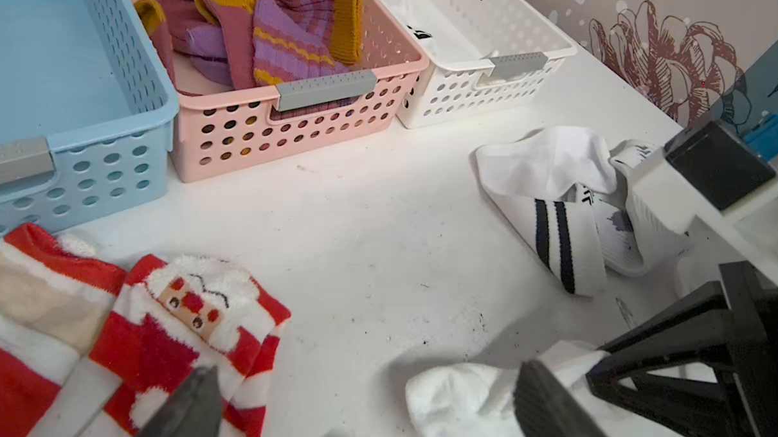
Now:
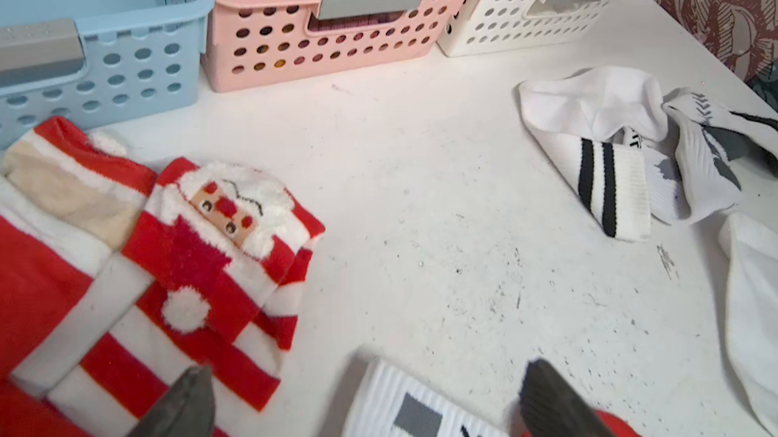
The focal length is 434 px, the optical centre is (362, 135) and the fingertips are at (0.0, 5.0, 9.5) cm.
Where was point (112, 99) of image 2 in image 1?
[82, 202]
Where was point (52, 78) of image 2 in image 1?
[23, 190]
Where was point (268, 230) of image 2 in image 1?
[234, 322]
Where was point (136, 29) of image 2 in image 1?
[104, 139]
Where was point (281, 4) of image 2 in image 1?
[243, 102]
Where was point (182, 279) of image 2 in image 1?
[149, 379]
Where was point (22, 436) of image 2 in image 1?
out of view
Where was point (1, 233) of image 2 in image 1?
out of view
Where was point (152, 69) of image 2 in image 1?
[121, 171]
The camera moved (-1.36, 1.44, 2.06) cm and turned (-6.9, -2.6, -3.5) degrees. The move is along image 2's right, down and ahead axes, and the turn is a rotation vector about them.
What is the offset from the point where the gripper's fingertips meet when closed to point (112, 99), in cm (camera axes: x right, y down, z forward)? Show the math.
Match in image 1: (82, 202)
Lens distortion: small, but non-square pixels can throw off triangulation
Depth ≈ 24.4 cm
Right of the camera ≈ -14.0 cm
Down from the camera ≈ -1.8 cm
Offset = (right, down, depth) − fingertips = (-14.0, -1.8, 24.4) − (0.0, 5.0, 9.5) = (-14.0, -6.8, 14.9) cm
Between the fingers? no
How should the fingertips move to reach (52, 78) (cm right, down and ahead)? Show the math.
Match in image 1: (23, 190)
Lens distortion: small, but non-square pixels can throw off triangulation
Depth ≈ 21.2 cm
Right of the camera ≈ -15.2 cm
Down from the camera ≈ -2.6 cm
Offset = (right, down, depth) − fingertips = (-15.2, -2.6, 21.2) − (0.0, 5.0, 9.5) = (-15.2, -7.6, 11.7) cm
Between the fingers? no
